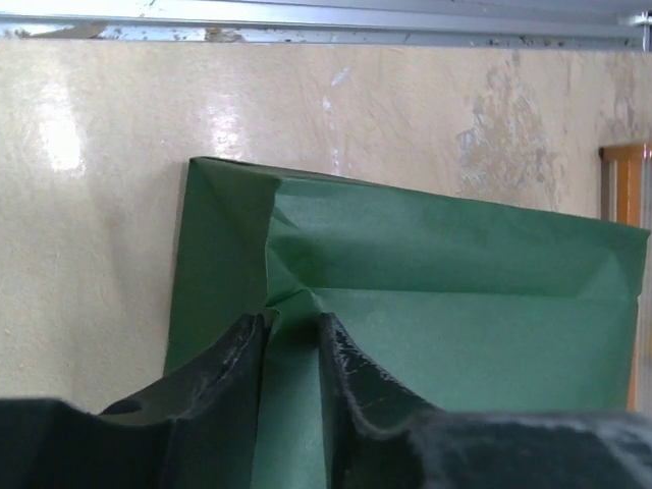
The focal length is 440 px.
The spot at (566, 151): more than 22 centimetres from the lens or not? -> yes
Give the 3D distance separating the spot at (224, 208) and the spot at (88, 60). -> Going straight from the spot at (224, 208) to the spot at (88, 60) covers 8.1 centimetres.
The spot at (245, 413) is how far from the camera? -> From the viewpoint of this photo, the spot at (245, 413) is 10.4 centimetres away.
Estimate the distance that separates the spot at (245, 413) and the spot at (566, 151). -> The Euclidean distance from the spot at (245, 413) to the spot at (566, 151) measures 33.2 centimetres.
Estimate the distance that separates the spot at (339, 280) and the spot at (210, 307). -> The distance separating the spot at (339, 280) and the spot at (210, 307) is roughly 5.1 centimetres.
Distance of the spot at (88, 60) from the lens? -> Relative to the camera, the spot at (88, 60) sits at a depth of 16.6 centimetres.
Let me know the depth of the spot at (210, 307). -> The distance between the lens and the spot at (210, 307) is 16.2 centimetres.
